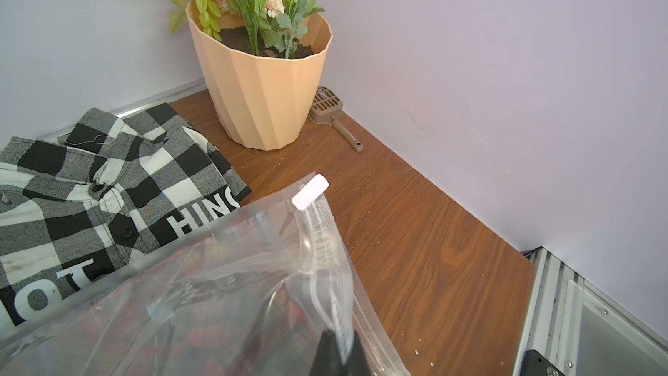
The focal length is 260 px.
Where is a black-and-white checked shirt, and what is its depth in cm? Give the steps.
Position in the image: (83, 203)
Opposite edges: (37, 140), (110, 272)
Apparent size = √((110 − 37)² + (272 − 140)²) = 151 px
True size ≈ 18.6 cm
Distance = focal length × true size / apparent size = 260 × 18.6 / 151 = 32.0 cm
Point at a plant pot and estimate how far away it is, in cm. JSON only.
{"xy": [263, 89], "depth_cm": 34.7}
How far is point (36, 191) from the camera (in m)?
0.310
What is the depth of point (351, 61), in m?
0.550
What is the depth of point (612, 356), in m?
0.415
